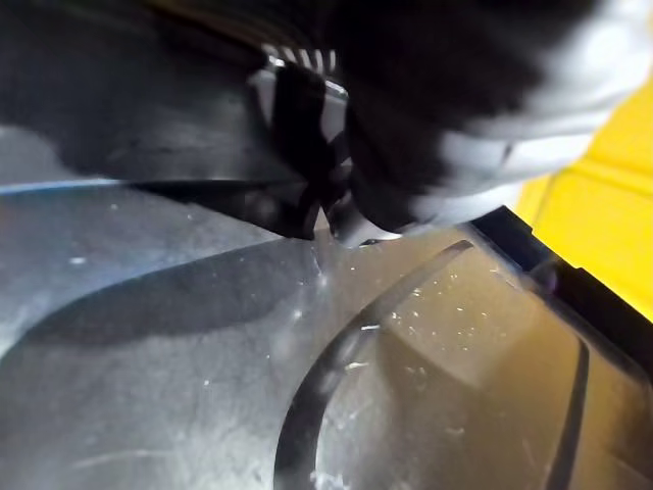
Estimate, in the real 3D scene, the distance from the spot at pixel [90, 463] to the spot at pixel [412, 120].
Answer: 3.7 inches.
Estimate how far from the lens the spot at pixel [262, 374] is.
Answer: 3.1 inches.
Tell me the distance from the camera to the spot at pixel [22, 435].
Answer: 2.0 inches.
